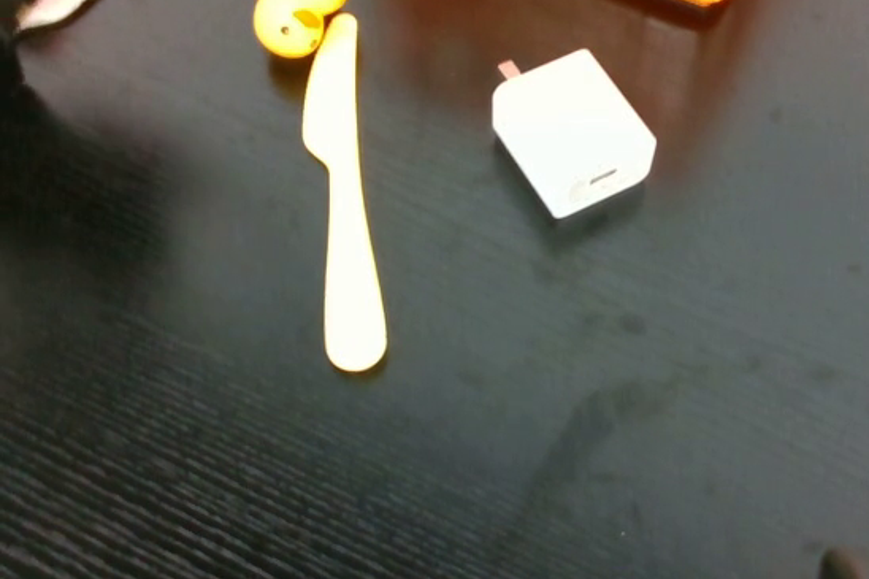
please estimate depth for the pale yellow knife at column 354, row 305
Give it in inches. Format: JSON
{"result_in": 14}
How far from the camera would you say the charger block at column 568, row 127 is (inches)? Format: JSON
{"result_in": 15}
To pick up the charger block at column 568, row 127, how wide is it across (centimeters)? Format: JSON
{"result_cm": 5}
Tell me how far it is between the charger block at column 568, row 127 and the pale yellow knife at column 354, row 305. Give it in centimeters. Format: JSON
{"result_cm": 11}
